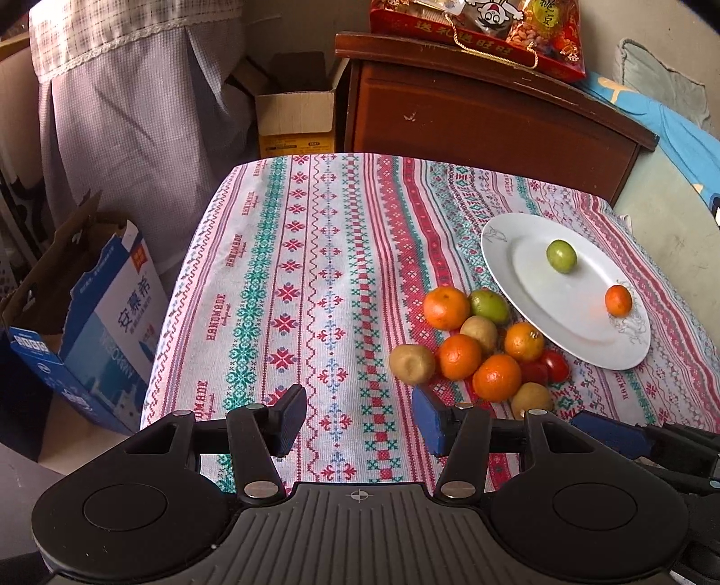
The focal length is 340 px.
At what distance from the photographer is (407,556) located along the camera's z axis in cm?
4.3

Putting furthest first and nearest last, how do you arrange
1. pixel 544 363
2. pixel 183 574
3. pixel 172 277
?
1. pixel 172 277
2. pixel 544 363
3. pixel 183 574

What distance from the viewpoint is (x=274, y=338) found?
0.717 feet

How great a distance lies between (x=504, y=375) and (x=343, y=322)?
0.111 metres

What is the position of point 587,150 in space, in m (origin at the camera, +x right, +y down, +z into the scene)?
(0.331, -0.234, 0.367)

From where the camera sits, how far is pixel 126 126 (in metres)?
0.330

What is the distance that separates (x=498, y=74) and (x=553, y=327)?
0.954ft

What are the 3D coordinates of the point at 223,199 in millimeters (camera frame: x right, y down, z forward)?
(-144, -117, 318)

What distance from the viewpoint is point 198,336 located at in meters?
0.208

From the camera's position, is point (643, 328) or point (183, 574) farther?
point (643, 328)

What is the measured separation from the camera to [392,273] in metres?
0.266

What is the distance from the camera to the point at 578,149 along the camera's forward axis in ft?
1.200

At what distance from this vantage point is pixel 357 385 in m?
0.200

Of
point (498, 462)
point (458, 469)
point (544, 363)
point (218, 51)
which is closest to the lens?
point (458, 469)

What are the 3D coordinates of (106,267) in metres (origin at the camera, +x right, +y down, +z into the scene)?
(-0.324, -0.056, 0.335)

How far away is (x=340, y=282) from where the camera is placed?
0.256 m

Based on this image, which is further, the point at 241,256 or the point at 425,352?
the point at 241,256

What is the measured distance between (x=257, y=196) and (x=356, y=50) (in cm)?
19.6

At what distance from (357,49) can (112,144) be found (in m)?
0.356

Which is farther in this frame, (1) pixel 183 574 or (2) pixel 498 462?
(2) pixel 498 462

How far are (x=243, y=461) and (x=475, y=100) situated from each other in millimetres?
425

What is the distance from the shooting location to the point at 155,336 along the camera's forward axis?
18.85 inches

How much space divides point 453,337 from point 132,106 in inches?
19.30
